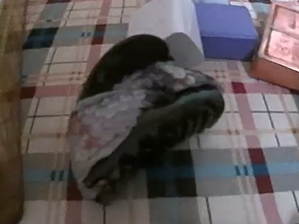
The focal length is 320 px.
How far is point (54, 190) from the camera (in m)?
0.13
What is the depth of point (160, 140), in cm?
12.3
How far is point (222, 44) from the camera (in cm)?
17.8
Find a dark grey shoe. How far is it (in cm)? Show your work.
Pixel: (141, 113)
Edges: (95, 64), (161, 154)
Apparent size = sqrt((161 - 95)^2 + (154 - 64)^2) = 112 px
True size: about 4.4 cm
Depth = focal length * true size / apparent size = 320 * 4.4 / 112 = 12.6 cm
